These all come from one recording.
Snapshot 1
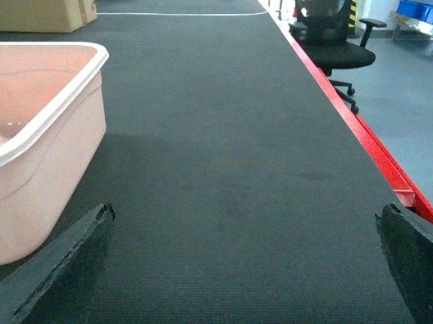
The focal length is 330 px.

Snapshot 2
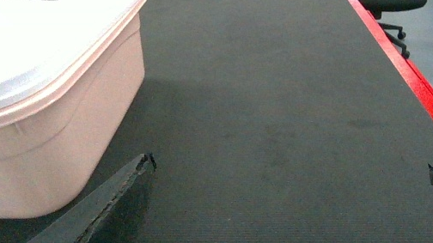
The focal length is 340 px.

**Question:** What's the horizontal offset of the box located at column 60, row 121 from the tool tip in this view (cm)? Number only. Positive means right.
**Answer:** -17.9

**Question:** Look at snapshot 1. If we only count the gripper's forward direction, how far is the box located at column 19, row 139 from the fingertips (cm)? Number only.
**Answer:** 15.1

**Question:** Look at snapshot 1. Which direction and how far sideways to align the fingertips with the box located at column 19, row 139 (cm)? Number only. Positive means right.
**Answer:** -16.9

